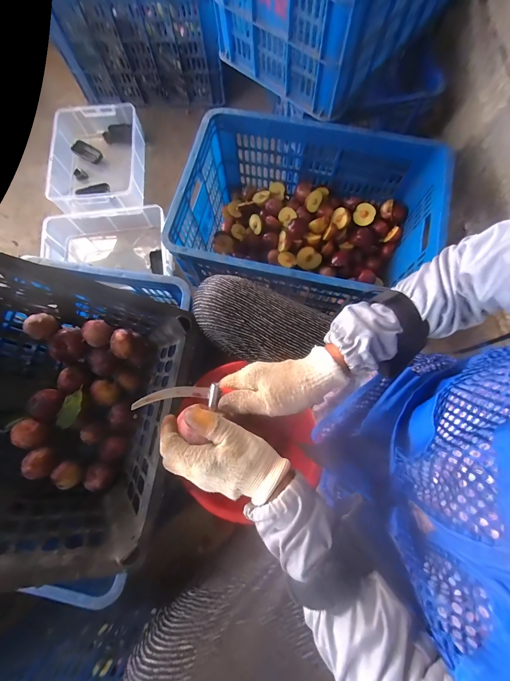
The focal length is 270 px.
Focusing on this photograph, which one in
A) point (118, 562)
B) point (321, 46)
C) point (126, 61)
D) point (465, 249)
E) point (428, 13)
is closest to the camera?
point (465, 249)

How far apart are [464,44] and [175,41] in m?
0.801

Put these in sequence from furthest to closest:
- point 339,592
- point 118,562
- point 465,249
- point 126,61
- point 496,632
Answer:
1. point 126,61
2. point 118,562
3. point 465,249
4. point 339,592
5. point 496,632

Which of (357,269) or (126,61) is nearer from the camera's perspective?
(357,269)

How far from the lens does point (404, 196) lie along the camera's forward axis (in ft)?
2.270

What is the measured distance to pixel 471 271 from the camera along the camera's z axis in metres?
0.252

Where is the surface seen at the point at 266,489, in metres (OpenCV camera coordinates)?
(0.010, 0.135, 0.249)

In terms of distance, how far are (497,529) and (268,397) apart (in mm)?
177

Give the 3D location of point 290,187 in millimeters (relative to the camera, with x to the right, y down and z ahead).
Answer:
(100, -429, 770)

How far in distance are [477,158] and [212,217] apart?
64.9cm

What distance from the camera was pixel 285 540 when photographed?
0.233m

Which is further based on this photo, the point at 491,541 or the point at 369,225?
the point at 369,225

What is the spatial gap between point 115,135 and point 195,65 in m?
0.354

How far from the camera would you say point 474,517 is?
0.155 m

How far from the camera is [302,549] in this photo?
0.768ft

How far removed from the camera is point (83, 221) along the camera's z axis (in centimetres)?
85.1

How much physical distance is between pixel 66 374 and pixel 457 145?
103.1 centimetres

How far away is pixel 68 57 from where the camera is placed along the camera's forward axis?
89.1 cm

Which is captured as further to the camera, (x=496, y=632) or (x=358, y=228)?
(x=358, y=228)

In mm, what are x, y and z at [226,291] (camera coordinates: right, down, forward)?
(-40, -67, 379)

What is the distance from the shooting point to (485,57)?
623 mm

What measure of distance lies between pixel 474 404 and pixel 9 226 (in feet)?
4.289

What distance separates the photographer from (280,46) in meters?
0.552
